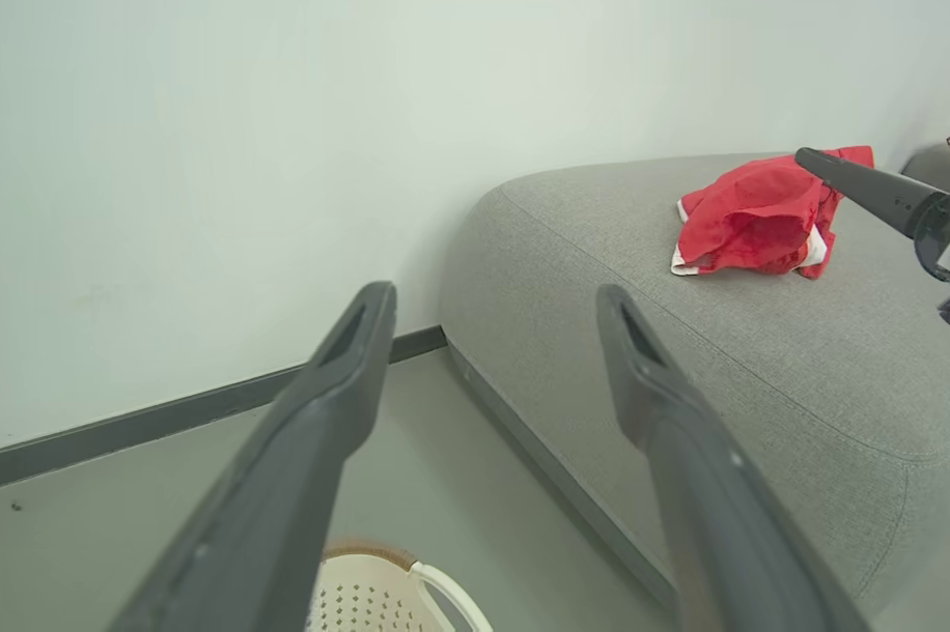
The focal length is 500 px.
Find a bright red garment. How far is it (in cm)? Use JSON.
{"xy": [753, 216], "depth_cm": 46.1}
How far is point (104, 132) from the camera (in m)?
0.421
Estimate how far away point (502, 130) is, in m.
0.663
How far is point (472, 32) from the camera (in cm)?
55.8
